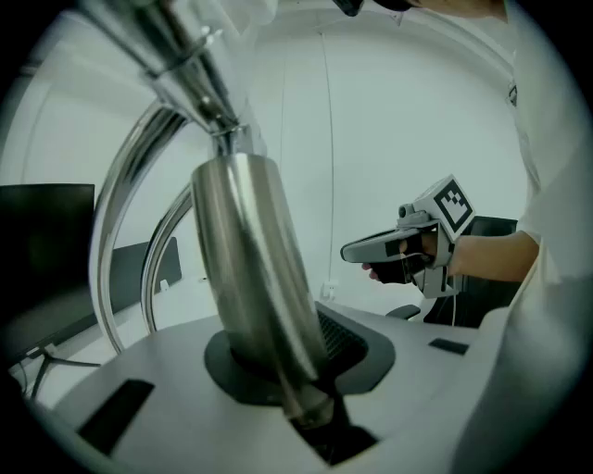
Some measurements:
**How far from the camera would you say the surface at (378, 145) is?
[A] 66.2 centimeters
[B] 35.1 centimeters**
A

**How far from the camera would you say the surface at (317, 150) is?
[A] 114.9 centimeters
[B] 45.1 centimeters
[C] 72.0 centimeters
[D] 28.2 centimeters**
C

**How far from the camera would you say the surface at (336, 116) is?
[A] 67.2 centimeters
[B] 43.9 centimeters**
A

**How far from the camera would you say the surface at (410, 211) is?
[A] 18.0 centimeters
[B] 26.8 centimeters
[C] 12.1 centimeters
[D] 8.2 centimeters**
A

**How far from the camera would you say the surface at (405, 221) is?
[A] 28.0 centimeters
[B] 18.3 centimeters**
B

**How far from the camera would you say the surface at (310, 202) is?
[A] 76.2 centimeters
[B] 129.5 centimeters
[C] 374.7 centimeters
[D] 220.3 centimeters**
A

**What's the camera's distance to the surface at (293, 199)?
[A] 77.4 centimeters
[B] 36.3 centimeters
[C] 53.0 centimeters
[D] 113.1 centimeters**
A

